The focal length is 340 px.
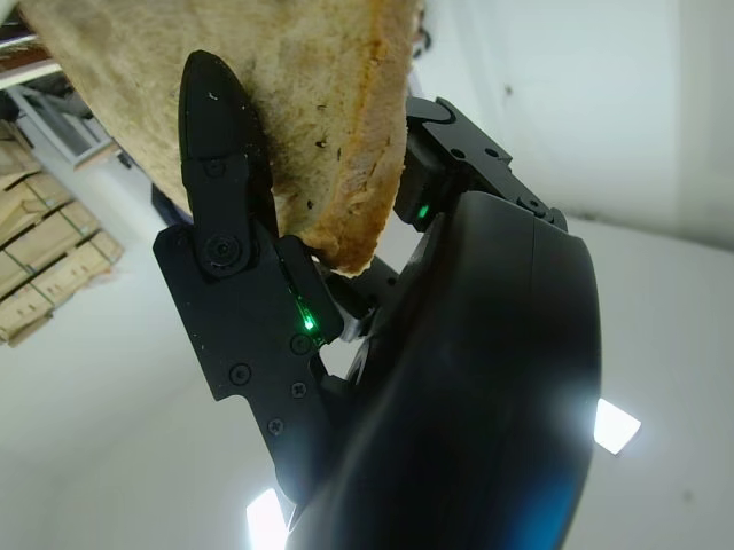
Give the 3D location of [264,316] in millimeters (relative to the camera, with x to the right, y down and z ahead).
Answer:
(-20, 11, 76)

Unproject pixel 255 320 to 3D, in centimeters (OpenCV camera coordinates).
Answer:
(-2.2, 1.1, 7.6)

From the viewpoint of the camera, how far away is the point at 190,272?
0.250ft

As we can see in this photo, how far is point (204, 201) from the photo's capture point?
0.252 feet

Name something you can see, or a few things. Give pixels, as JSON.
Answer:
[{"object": "bread", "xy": [286, 104]}]

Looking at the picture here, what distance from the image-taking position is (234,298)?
0.250 feet

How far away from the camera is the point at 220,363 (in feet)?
0.25

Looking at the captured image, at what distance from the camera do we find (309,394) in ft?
0.24

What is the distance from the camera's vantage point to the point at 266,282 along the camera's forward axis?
7.6cm

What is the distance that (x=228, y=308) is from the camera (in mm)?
76

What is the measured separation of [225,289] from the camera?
0.08 metres
